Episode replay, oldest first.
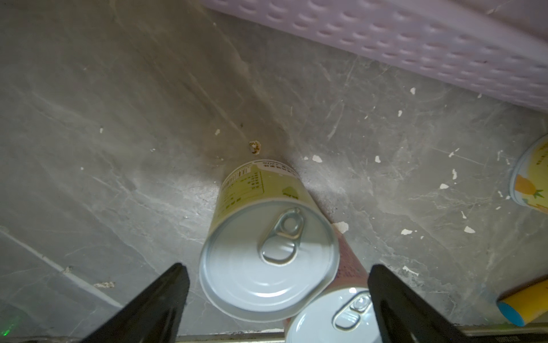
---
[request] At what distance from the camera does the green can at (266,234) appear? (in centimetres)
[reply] The green can at (266,234) sits about 9.8 cm away.
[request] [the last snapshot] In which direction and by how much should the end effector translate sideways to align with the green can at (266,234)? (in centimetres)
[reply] 0.5 cm to the left.
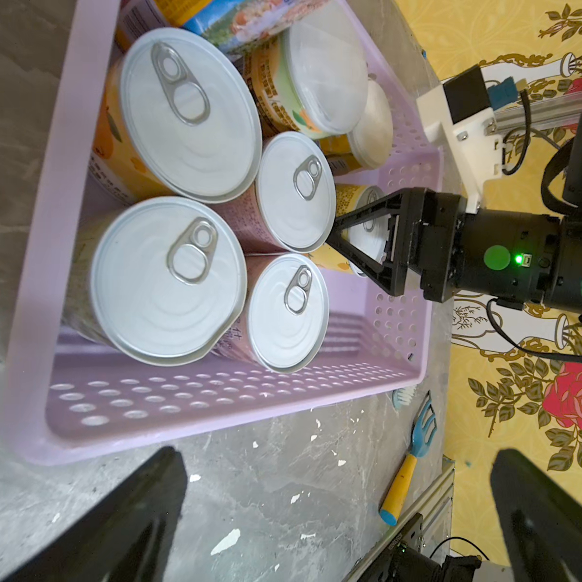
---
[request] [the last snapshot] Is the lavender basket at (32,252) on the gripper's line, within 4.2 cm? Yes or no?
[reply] no
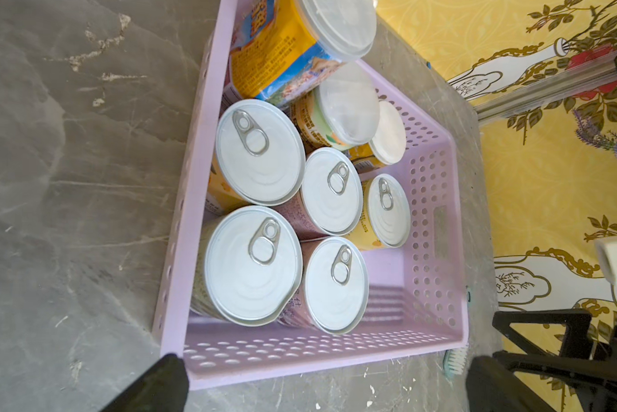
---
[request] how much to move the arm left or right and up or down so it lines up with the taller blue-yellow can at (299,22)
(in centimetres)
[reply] Approximately 1.3 cm to the left and 9.8 cm up.
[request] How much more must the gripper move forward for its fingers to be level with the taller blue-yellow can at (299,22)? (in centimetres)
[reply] Roughly 13.3 cm.
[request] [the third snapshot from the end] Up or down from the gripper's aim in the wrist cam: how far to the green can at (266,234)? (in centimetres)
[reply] 1.4 cm up in the wrist view.
